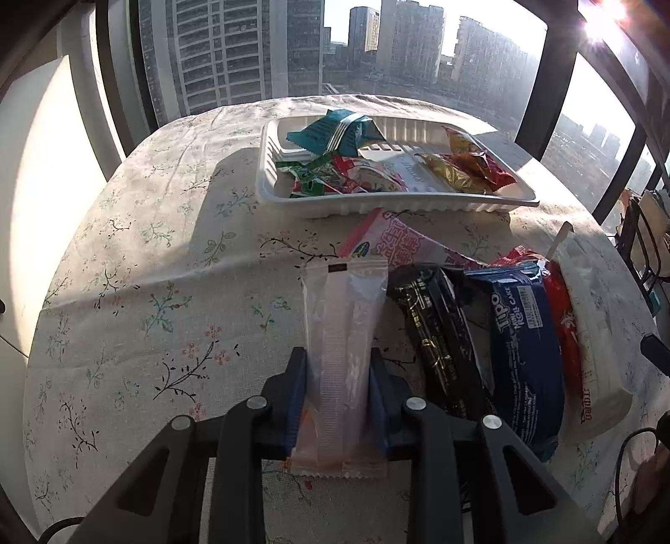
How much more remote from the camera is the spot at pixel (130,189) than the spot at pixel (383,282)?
Looks like 10.9 centimetres.
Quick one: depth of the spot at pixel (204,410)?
Its depth is about 11.1 centimetres.
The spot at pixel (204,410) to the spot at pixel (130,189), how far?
roughly 30.1 centimetres
